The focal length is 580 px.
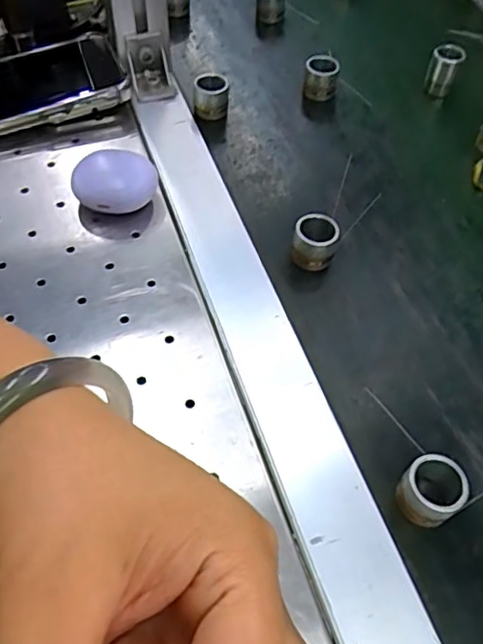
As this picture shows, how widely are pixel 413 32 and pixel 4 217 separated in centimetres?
38.9

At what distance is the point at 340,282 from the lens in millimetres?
343

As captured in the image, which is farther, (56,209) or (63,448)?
(56,209)

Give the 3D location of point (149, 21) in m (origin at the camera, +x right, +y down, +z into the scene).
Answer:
(-0.066, -0.214, 0.409)

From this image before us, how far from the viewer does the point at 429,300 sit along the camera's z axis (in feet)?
1.111

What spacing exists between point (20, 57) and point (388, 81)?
0.942 ft

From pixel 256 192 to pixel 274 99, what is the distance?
103 mm

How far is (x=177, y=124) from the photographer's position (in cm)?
42.4

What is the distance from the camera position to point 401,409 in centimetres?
29.7

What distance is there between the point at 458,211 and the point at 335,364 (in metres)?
0.149

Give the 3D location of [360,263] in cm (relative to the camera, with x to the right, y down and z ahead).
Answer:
(7.1, -3.5, 34.9)

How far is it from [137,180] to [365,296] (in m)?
0.156

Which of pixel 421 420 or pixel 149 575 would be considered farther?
pixel 421 420

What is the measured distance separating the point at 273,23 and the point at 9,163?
0.833 ft

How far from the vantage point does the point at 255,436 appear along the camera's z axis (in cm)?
28.0

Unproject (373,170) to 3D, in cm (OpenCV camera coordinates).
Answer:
(8.9, -10.2, 39.3)

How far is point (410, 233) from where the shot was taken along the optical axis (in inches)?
14.24

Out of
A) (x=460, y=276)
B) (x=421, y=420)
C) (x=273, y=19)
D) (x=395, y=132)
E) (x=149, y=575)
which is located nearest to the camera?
(x=149, y=575)

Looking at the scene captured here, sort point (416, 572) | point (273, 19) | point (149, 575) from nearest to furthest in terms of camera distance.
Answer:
point (149, 575) → point (416, 572) → point (273, 19)

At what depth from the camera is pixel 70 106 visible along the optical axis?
40.0 cm

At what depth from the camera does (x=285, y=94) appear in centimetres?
44.4

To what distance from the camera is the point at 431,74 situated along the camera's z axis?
43.3 cm
